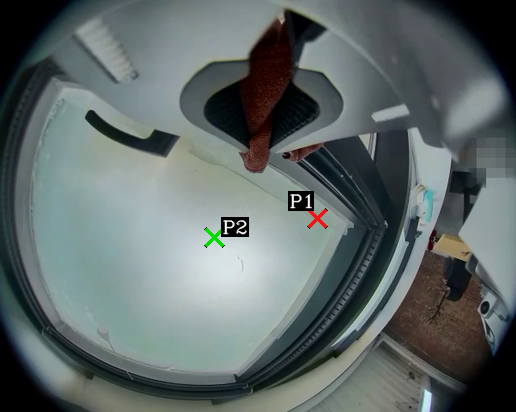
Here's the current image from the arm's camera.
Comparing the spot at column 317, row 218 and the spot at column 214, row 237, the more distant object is the spot at column 317, row 218.
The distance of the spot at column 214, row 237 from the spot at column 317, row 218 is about 19.5 cm.
